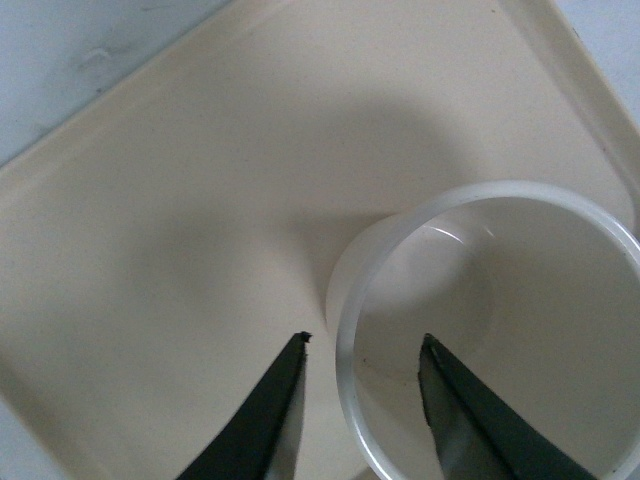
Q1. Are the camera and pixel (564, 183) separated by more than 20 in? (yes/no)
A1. no

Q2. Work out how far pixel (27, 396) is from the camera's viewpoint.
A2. Pixel (27, 396) sits about 6.8 in away.

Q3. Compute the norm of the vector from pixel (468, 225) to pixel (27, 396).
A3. Roughly 8.2 in in a straight line.

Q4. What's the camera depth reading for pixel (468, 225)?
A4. It's about 7.1 in away.

